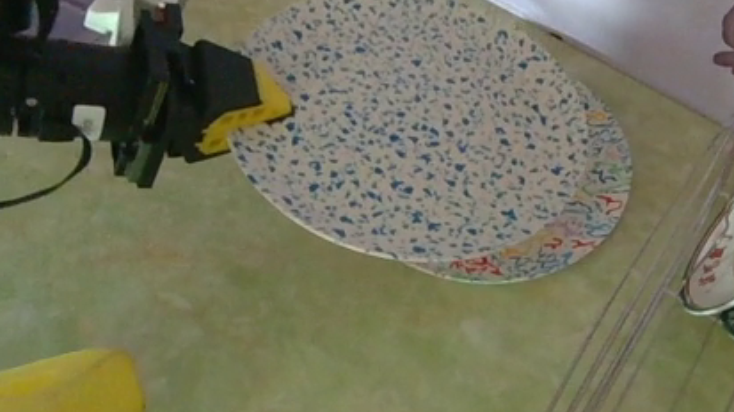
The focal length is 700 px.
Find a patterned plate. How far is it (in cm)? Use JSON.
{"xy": [594, 210], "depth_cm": 56.1}
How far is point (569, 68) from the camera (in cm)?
69.1
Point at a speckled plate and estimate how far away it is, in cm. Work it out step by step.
Position in the image: (432, 142)
Endpoints: (296, 108), (587, 149)
Apparent size = √((587 − 296)² + (149 − 108)²) = 294 px
Real size ≈ 20.6 cm
Depth = focal length × real size / apparent size = 700 × 20.6 / 294 = 49.0 cm
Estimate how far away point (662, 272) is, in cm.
53.5
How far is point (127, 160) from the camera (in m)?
0.408
